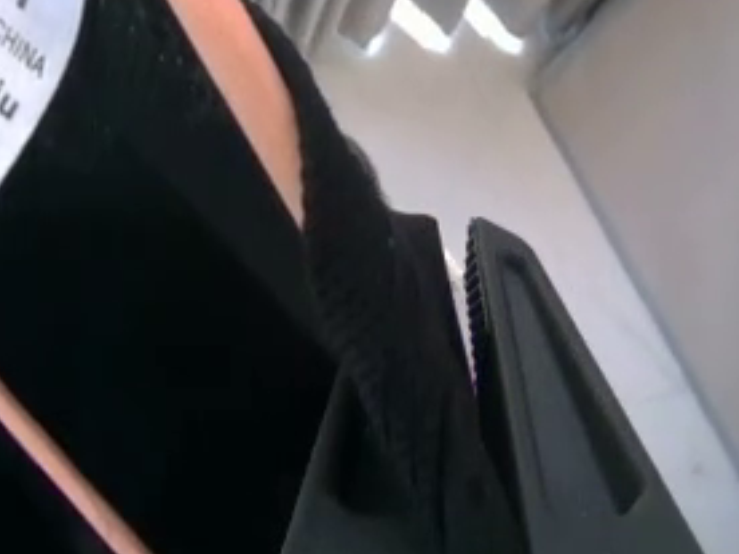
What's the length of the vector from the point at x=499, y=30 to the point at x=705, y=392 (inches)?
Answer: 27.3 inches
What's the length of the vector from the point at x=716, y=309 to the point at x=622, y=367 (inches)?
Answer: 6.5 inches
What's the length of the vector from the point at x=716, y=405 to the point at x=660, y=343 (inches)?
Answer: 4.9 inches
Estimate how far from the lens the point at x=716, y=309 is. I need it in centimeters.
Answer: 126.7 centimeters
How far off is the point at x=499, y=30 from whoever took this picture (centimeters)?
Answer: 149.5 centimeters
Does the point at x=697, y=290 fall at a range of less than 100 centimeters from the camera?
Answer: No
